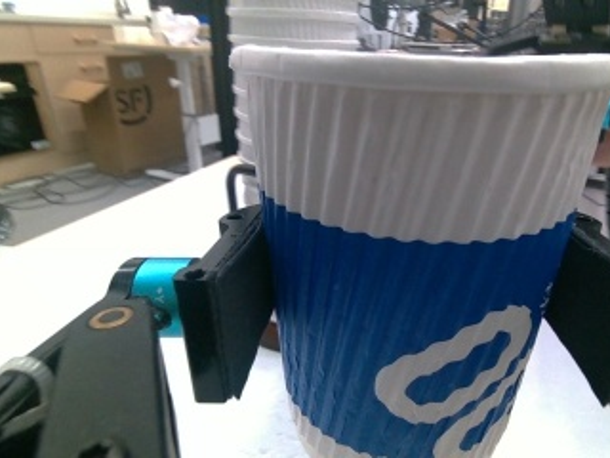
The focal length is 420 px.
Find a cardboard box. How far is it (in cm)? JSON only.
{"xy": [132, 104], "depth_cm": 229.0}
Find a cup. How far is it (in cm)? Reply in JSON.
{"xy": [424, 151], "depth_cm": 5.3}
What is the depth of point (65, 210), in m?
1.959
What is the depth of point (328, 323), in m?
0.071
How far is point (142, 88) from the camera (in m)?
2.312
